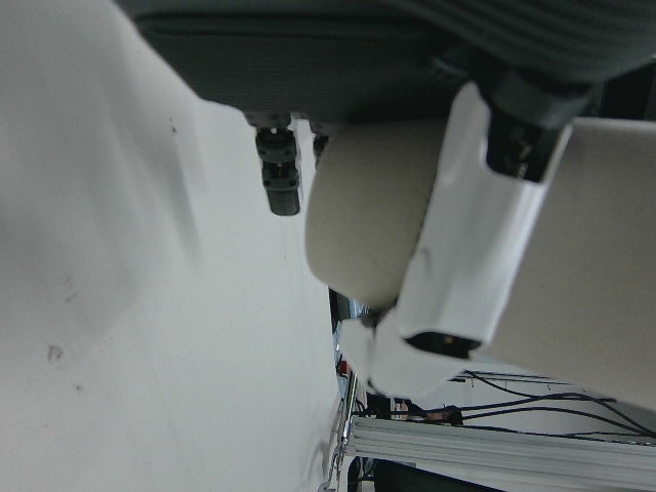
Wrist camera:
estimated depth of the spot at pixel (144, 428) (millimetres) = 252
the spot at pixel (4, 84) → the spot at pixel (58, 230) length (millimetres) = 57
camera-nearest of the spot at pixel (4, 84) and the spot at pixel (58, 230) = spot at pixel (4, 84)
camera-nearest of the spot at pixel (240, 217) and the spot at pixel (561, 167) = spot at pixel (561, 167)
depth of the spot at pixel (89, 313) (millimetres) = 211
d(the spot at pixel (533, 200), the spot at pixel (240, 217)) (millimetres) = 312
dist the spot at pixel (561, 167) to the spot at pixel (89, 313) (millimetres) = 199
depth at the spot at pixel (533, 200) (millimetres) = 75
